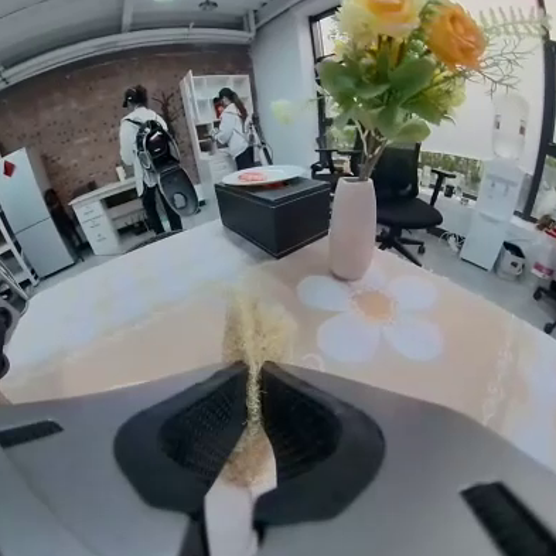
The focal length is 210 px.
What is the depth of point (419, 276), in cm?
25.0
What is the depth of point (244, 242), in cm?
39.0
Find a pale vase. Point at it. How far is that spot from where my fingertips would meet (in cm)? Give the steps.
Where the fingertips would meet: pixel (244, 359), depth ≈ 10.7 cm
Pale vase: pixel (351, 225), depth ≈ 22.9 cm
Forward = object depth − fingertip depth = 22.9 − 10.7 = 12.2 cm
Right of the fingertips ≈ 11.4 cm
Down from the fingertips ≈ -9.1 cm
Total distance = √(forward² + right² + down²) = √(12.2² + 11.4² + (-9.1)²) = 19.0 cm
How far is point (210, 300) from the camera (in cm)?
26.9
